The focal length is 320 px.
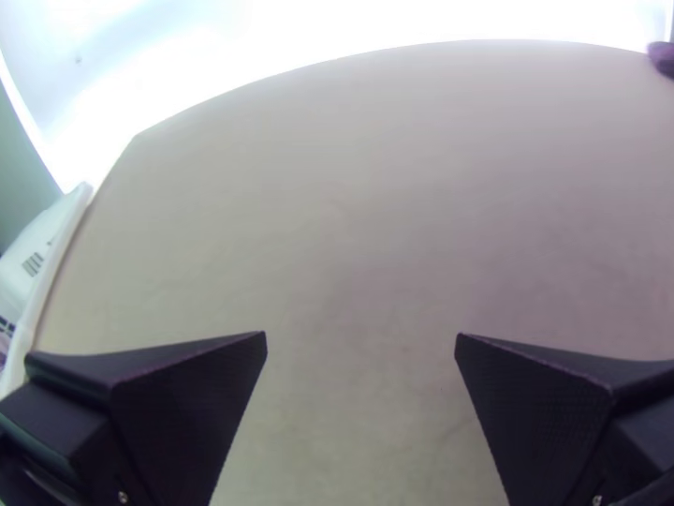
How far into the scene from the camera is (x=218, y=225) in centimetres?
20.6

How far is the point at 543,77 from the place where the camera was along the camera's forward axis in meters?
0.276

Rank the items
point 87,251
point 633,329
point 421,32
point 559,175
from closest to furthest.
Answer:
point 633,329 → point 559,175 → point 87,251 → point 421,32

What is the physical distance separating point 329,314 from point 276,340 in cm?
2.7

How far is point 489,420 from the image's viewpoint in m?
0.078

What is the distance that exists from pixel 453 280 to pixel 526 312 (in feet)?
0.121

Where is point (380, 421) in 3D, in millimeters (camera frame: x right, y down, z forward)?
(15, 62, 108)

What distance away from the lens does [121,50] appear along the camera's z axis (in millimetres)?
434

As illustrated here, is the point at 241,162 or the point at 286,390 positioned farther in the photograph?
the point at 241,162

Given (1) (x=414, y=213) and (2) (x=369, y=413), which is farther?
(1) (x=414, y=213)

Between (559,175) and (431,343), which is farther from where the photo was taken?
(559,175)

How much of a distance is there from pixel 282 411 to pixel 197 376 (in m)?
0.063

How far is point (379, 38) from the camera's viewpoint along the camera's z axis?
1.418 ft

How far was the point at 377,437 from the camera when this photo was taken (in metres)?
0.104

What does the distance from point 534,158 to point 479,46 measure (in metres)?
0.316

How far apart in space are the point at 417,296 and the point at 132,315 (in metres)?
0.169

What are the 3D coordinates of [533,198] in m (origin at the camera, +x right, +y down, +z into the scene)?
(0.114, -0.033, 0.161)

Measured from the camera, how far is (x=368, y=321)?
13.7 centimetres

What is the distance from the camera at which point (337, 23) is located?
0.417 meters

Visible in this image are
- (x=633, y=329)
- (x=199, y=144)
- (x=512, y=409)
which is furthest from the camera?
(x=199, y=144)

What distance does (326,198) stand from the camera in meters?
0.198

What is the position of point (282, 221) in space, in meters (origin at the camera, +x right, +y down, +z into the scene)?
(-0.033, -0.019, 0.193)

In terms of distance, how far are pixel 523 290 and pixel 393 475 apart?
9.6 cm
